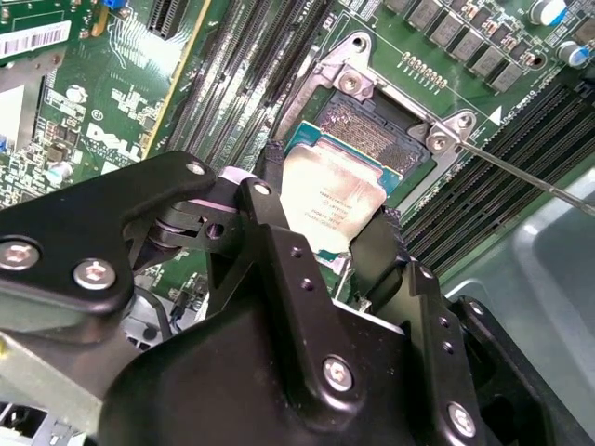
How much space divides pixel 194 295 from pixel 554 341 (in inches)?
7.54

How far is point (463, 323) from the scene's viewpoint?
10.8cm

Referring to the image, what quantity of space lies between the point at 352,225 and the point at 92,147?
5.14 inches

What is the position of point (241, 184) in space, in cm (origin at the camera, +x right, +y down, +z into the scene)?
(-1.6, -1.1, 11.1)

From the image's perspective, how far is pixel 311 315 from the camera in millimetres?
70

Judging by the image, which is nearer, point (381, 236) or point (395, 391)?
point (395, 391)

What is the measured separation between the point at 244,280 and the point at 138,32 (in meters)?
0.117

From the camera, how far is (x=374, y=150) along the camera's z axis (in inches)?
6.48

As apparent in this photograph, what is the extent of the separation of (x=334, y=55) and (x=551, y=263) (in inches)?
5.22

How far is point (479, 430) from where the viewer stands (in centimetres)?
6.7

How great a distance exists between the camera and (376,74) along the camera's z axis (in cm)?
14.8

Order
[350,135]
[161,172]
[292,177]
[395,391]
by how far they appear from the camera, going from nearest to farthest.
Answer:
[395,391], [161,172], [292,177], [350,135]

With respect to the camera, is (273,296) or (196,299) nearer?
(273,296)

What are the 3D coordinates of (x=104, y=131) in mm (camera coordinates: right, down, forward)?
(-90, -42, 173)

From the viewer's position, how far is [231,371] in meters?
0.060

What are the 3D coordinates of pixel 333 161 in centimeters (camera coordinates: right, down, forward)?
(1.4, -2.2, 13.7)

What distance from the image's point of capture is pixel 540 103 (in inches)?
5.75

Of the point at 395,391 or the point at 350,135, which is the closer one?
the point at 395,391

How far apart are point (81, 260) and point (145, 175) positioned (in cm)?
3.4

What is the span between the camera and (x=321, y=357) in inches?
2.46

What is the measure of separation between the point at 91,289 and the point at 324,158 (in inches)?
3.74

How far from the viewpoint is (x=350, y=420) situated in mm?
60

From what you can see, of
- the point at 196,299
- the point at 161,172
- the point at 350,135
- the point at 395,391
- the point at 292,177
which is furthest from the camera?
the point at 196,299
